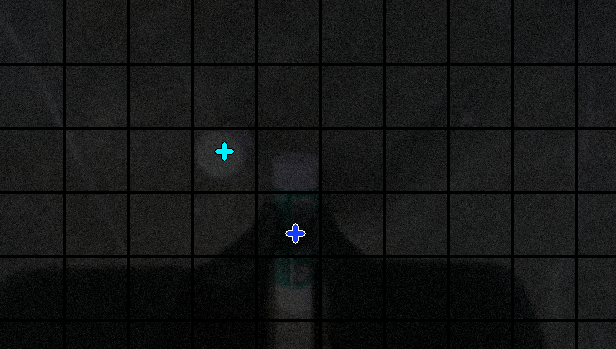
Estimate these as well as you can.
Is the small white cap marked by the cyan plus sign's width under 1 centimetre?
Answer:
nope
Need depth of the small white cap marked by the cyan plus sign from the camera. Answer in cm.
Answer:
12.7
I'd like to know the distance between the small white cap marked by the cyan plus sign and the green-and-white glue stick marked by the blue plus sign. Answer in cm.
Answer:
4.6
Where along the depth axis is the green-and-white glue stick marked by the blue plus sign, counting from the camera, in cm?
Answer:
13.7
